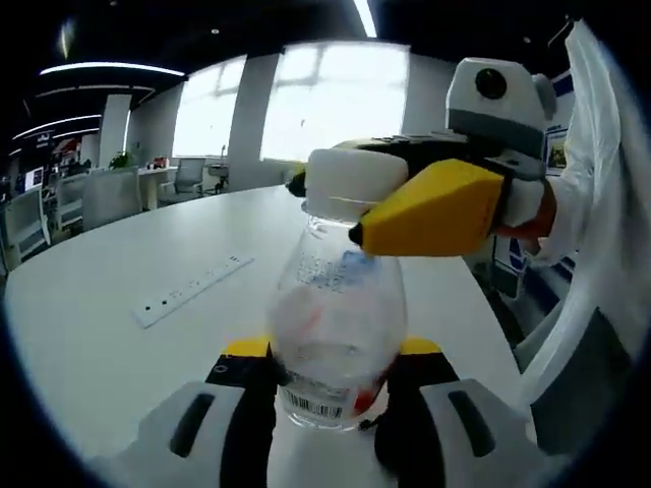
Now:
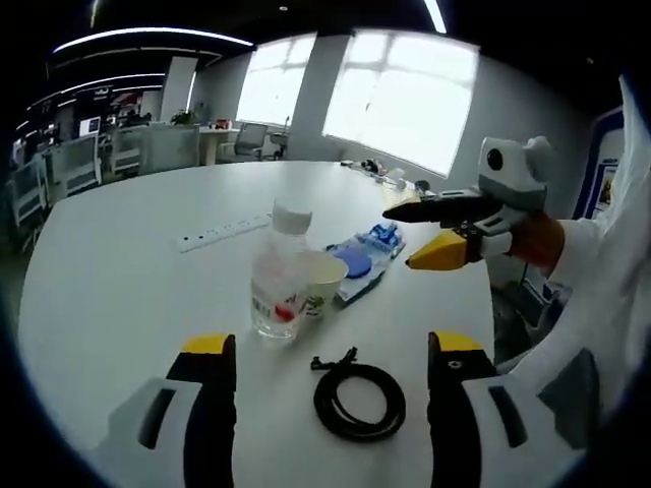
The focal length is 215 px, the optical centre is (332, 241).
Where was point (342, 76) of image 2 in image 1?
[274, 96]
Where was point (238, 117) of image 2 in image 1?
[174, 153]
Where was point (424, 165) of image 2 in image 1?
hidden
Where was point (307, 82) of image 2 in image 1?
[240, 107]
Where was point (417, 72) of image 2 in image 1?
[349, 81]
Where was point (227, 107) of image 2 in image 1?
[162, 144]
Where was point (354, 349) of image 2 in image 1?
hidden
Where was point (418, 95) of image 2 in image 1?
[352, 103]
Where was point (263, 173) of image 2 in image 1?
[212, 210]
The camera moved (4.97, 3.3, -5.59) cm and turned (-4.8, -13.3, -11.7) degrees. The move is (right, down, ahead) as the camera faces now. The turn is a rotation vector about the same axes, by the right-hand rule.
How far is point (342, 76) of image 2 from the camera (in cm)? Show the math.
Same point in image 1: (274, 96)
Lens distortion: too large to triangulate
Depth by eye ≈ 229.6 cm
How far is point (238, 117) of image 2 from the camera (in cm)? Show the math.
Same point in image 1: (174, 153)
Lens distortion: too large to triangulate
Depth by eye ≈ 361.2 cm
